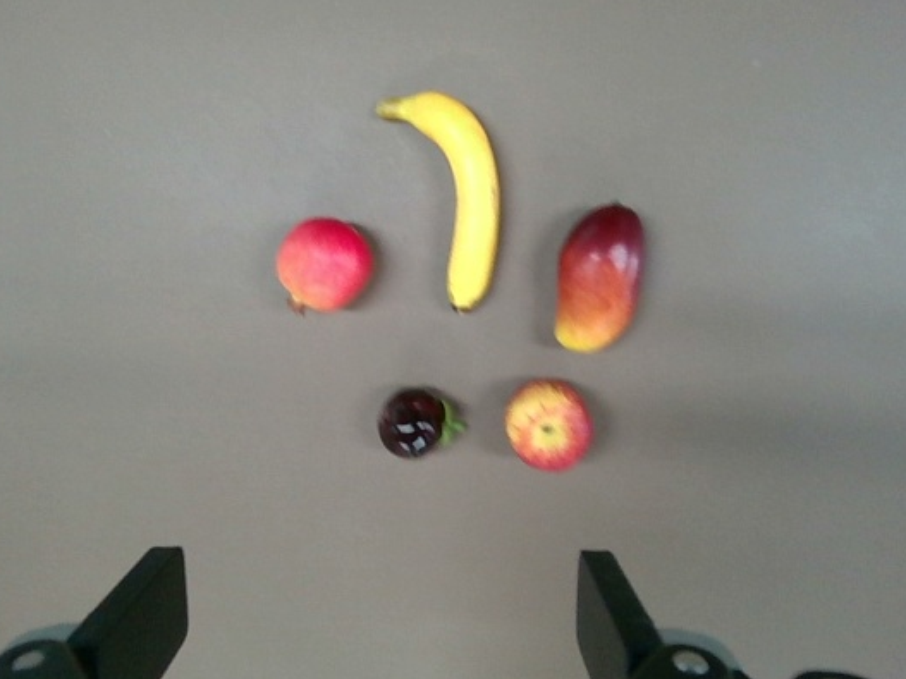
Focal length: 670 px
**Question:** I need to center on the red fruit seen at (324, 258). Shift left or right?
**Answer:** Left

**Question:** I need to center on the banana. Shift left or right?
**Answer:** Right

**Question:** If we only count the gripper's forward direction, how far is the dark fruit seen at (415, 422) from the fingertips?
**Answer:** ~0.395 meters

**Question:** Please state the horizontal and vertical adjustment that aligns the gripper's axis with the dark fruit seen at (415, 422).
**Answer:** Right 0.003 meters, down 0.047 meters

